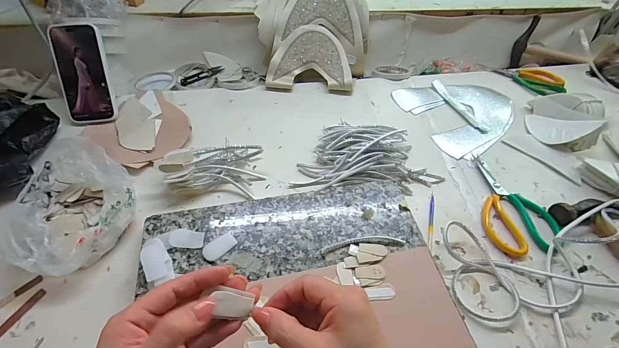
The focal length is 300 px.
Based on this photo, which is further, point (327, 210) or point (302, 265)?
point (327, 210)

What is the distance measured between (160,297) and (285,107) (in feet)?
1.513

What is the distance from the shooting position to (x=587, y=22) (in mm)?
785

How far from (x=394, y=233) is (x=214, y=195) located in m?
0.283

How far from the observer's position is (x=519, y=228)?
0.461 m

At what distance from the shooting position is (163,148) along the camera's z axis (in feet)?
1.695

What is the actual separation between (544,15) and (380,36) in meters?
0.420

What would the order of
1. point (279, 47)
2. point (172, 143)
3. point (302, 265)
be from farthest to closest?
point (279, 47), point (172, 143), point (302, 265)

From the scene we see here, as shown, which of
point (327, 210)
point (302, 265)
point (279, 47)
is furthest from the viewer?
point (279, 47)

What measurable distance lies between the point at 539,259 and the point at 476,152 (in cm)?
20.9

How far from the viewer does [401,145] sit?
0.545 metres

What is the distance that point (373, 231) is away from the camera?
0.427m

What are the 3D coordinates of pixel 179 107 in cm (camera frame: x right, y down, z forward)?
(-25.5, -13.1, 58.8)

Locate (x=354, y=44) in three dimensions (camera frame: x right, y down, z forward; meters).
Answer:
(0.101, -0.288, 0.666)

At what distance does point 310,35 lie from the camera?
66.1 cm

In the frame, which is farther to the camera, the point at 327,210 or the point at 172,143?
the point at 172,143

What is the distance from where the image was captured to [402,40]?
74.3 centimetres

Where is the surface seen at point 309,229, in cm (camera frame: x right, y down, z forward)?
(0.0, 7.8, 42.3)

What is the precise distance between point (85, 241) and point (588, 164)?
0.799 m

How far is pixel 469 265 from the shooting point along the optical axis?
421mm

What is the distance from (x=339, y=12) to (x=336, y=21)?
2.0cm

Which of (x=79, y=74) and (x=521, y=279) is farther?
(x=79, y=74)

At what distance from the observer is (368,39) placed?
0.718m
